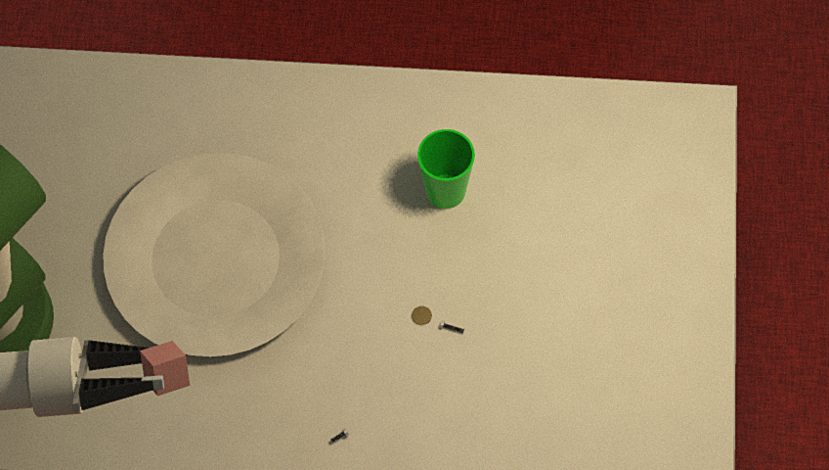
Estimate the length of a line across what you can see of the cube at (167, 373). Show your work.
Real size ≈ 4.5 cm
Endpoints: (158, 346), (173, 390)
Size in pixels = √((173 − 158)² + (390 − 346)²) = 46 px
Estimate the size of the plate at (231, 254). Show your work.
Real size ≈ 25.7 cm
Endpoints: (104, 254), (325, 254)
Size in pixels = 325 − 104 = 221 px
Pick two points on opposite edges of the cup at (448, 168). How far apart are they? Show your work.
Real size ≈ 5.9 cm
Endpoints: (420, 168), (471, 168)
Size in pixels = 471 − 420 = 51 px
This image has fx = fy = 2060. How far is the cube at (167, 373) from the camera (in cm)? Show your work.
Distance = focal length × real size ÷ size in pixels = 2060 × 4.5 ÷ 46 = 201.5 cm
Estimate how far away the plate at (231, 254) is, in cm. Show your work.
Distance = focal length × real size ÷ size in pixels = 2060 × 25.7 ÷ 221 = 239.6 cm
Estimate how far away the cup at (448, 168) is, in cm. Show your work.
Distance = focal length × real size ÷ size in pixels = 2060 × 5.9 ÷ 51 = 238.3 cm
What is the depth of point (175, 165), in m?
2.438
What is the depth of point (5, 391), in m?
1.939
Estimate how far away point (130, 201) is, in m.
2.420
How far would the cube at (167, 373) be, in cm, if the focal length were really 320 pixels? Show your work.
Distance = focal length × real size ÷ size in pixels = 320 × 4.5 ÷ 46 = 31.3 cm
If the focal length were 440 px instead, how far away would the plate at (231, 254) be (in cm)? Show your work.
Distance = focal length × real size ÷ size in pixels = 440 × 25.7 ÷ 221 = 51.2 cm
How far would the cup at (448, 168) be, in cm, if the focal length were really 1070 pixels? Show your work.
Distance = focal length × real size ÷ size in pixels = 1070 × 5.9 ÷ 51 = 123.8 cm
